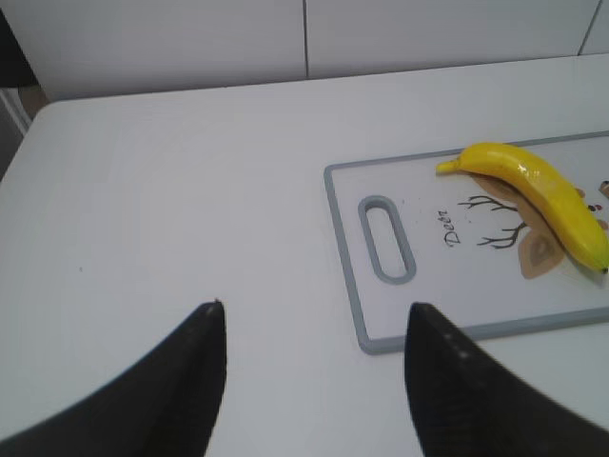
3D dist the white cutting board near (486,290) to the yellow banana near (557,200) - 11.6 cm
